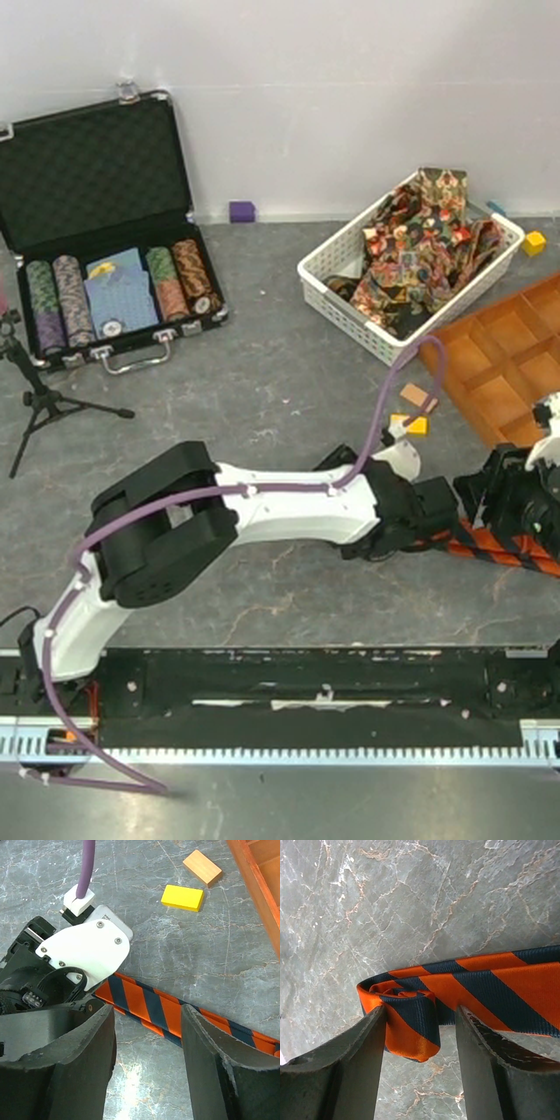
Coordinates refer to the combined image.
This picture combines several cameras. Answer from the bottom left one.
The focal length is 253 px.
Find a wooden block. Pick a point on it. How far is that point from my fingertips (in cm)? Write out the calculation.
Where the fingertips would meet: at (147, 1009), depth ≈ 15.0 cm
Wooden block: at (202, 867), depth ≈ 32.0 cm
Forward = object depth − fingertip depth = 32.0 − 15.0 = 17.0 cm
Right of the fingertips ≈ 6.9 cm
Down from the fingertips ≈ -16.1 cm
Total distance = √(forward² + right² + down²) = √(17.0² + 6.9² + (-16.1)²) = 24.4 cm
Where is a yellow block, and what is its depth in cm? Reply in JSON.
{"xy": [183, 898], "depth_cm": 32.1}
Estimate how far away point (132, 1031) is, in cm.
31.8
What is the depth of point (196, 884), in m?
0.33
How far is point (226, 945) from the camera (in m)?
0.30
